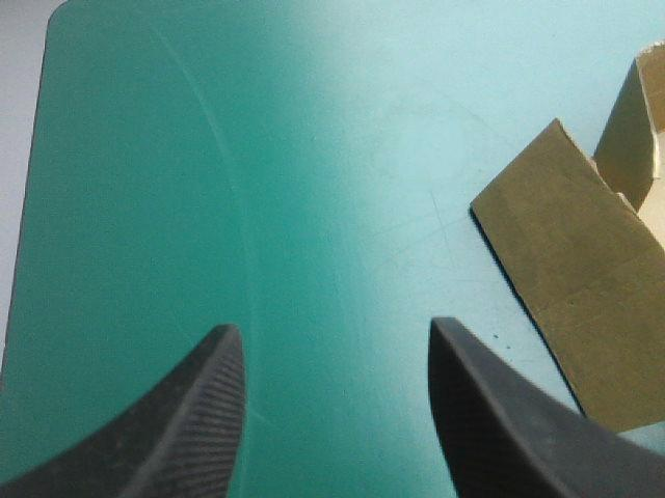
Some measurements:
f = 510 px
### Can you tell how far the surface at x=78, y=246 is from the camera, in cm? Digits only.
43.0

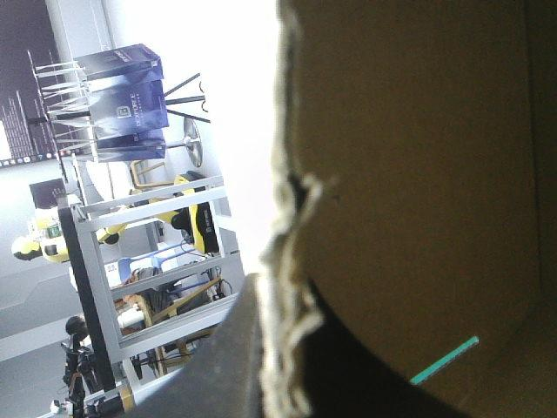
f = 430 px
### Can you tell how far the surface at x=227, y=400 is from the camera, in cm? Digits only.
6.2

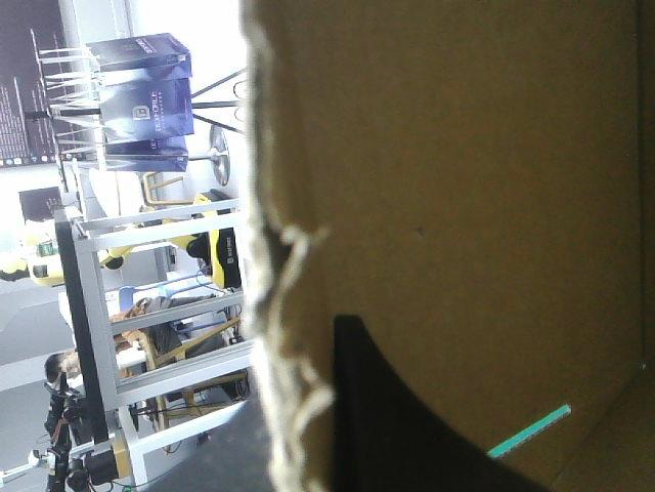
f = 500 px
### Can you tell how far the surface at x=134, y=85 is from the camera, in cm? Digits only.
245.9

